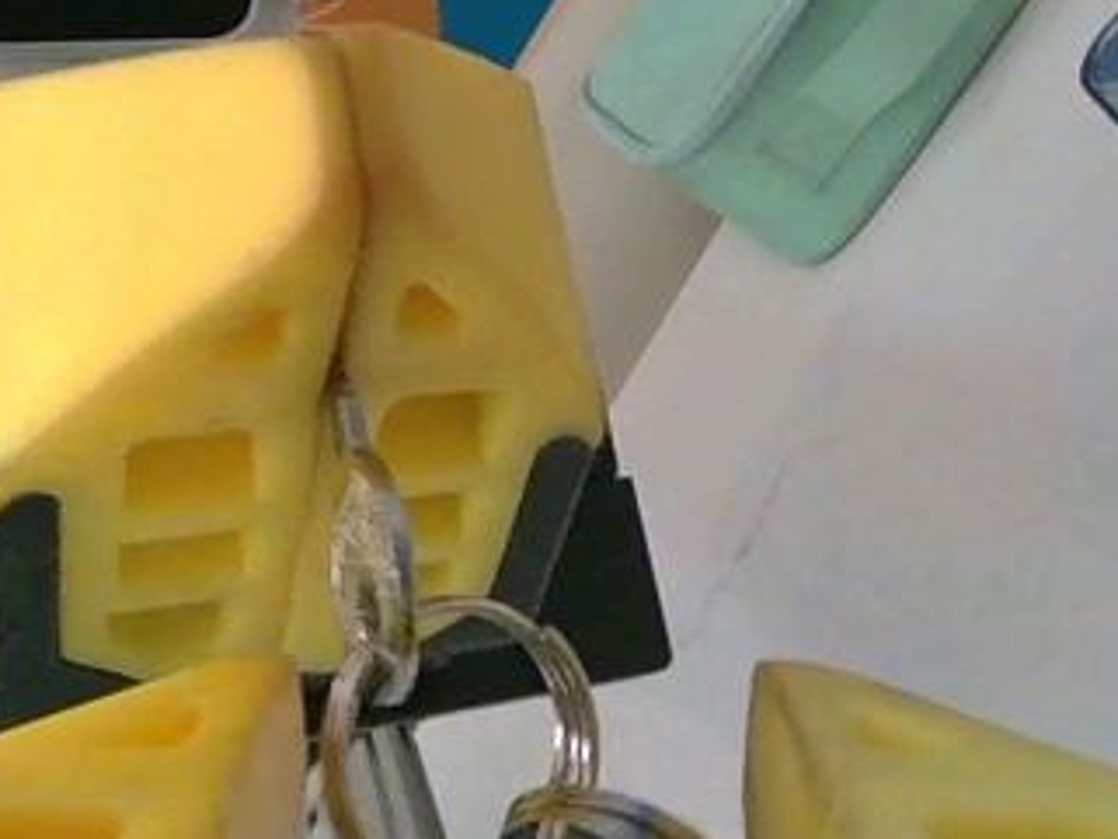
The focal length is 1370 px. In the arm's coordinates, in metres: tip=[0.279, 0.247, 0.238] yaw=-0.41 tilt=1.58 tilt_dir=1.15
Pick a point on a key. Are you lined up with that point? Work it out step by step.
Key: pixel (353, 510)
Going straight down, the gripper lands: below the image
Error right in the image ≈ -0.005 m
Error up in the image ≈ 0.019 m
Image right, in the arm's axes = (cos(yaw), sin(yaw)) = (cos(-0.41), sin(-0.41)) = (0.917, -0.399)
Image up, in the arm's axes = (-sin(yaw), cos(yaw)) = (0.399, 0.917)
Move = error right · image right + error up · image up = -0.005 · (0.917, -0.399) + 0.019 · (0.399, 0.917) = (0.003, 0.019) m
New position = tip + move = (0.279, 0.247) + (0.003, 0.019) = (0.282, 0.266) m
Distance to move = √(0.003² + 0.019²) = 0.019 m
Lined up (within 0.02 m)? 0.019 < 0.02, so yes
